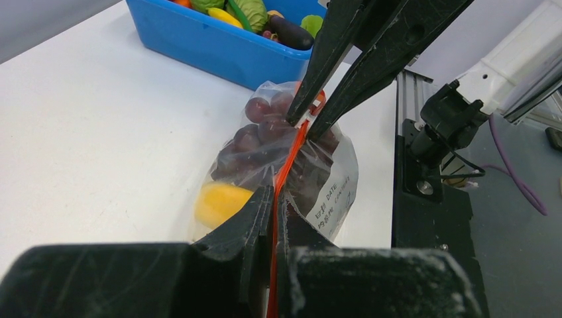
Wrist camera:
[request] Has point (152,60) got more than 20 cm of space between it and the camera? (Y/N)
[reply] Y
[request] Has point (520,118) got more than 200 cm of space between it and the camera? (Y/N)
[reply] N
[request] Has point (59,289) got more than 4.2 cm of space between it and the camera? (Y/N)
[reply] N
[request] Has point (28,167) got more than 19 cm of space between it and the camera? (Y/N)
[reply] Y
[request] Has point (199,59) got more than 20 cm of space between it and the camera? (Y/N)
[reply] Y
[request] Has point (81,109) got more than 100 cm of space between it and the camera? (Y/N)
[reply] N
